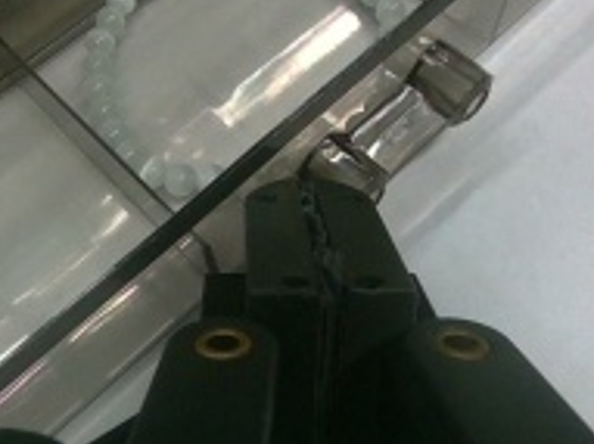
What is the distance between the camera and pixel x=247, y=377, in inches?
2.4 inches
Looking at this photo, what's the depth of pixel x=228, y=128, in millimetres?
126 millimetres
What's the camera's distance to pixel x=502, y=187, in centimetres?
11.9 centimetres
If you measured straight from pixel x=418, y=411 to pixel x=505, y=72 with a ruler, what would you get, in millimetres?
85 millimetres
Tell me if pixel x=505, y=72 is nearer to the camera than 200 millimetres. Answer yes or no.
yes
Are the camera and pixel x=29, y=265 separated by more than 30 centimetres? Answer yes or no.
no
